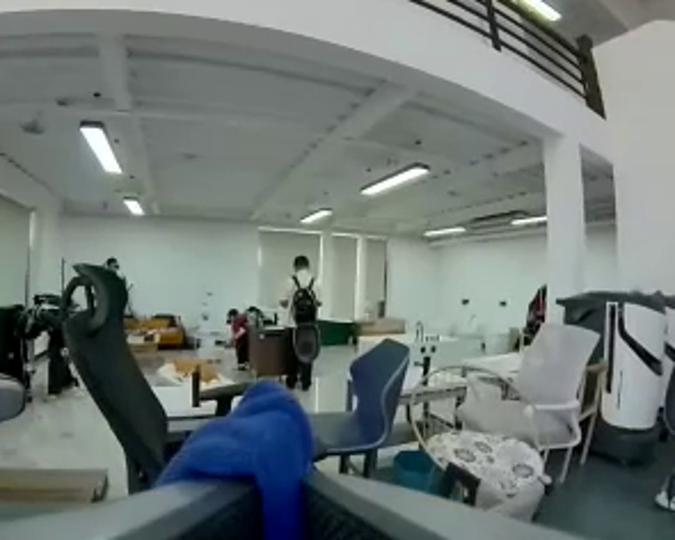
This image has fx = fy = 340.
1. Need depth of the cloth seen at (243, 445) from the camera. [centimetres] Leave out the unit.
9.0
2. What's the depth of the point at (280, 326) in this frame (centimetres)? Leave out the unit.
462.1
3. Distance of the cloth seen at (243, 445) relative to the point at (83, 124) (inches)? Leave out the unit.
119.4
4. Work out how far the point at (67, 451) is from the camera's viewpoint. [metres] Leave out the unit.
1.913
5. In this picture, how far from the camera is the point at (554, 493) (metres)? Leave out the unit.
1.488
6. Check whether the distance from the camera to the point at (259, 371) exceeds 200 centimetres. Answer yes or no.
yes
